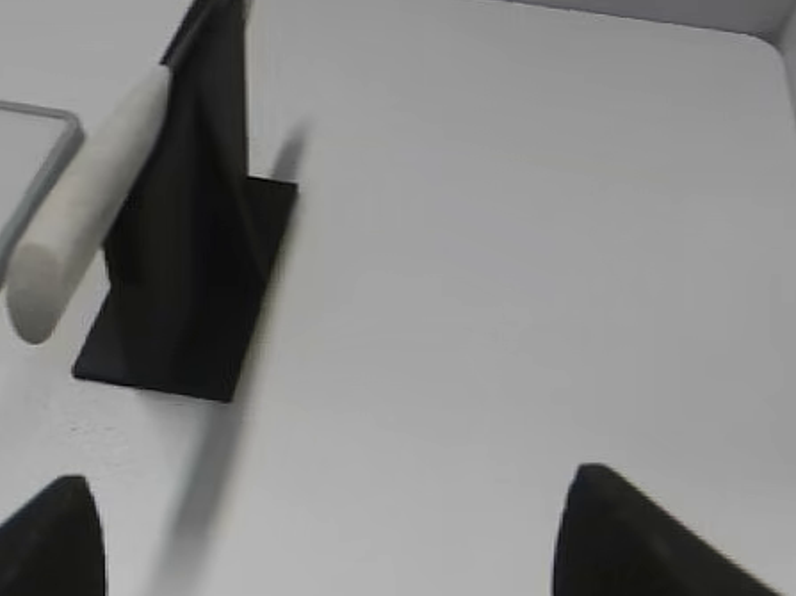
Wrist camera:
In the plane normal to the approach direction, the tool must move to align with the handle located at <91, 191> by 7.7 cm left and 0.5 cm up.
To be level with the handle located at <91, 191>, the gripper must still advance 18.8 cm.
